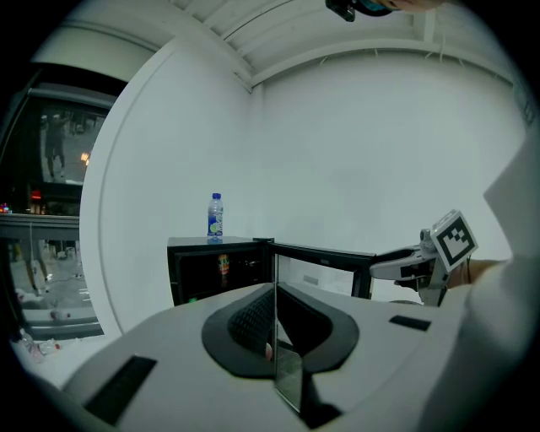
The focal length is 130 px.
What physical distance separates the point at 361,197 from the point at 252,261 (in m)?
0.685

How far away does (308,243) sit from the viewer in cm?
81.0

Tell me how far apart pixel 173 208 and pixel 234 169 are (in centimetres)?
55.0

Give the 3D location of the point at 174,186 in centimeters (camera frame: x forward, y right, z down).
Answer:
(58.9, -53.9, -16.7)

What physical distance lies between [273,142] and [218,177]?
555 millimetres

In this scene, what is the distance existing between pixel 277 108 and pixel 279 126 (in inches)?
10.02

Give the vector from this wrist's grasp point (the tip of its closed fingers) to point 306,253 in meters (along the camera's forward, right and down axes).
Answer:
(0.248, 0.093, 0.054)

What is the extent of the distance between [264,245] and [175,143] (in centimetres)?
76.7

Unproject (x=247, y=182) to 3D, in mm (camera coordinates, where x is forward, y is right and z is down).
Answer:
(1039, -207, -290)

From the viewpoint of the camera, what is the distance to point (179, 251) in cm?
31.1

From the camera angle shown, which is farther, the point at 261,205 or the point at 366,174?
the point at 261,205

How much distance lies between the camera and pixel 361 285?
22.5 centimetres

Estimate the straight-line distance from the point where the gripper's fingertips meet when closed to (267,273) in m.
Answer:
0.441

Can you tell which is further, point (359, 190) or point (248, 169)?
point (248, 169)

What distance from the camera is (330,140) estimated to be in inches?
29.36

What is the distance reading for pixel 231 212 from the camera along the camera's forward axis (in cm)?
92.1

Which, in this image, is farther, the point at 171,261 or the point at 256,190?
the point at 256,190

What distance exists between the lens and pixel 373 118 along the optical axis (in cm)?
58.1

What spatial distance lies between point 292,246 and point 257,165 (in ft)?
2.672

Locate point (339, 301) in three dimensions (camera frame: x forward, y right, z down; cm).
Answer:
(6.6, 4.2, 5.3)

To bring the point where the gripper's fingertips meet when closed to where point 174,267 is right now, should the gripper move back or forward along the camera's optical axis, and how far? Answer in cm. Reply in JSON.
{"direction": "forward", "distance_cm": 18.5}

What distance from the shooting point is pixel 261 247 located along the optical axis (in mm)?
525

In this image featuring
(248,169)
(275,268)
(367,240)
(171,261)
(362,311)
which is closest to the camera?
(362,311)

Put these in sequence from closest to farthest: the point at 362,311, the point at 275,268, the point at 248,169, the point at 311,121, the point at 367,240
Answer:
the point at 362,311
the point at 275,268
the point at 367,240
the point at 311,121
the point at 248,169

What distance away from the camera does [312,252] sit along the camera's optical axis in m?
0.342

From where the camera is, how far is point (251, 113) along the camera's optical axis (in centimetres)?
107.5

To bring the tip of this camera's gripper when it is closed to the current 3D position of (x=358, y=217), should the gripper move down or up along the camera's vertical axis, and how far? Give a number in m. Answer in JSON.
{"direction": "up", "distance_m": 0.052}
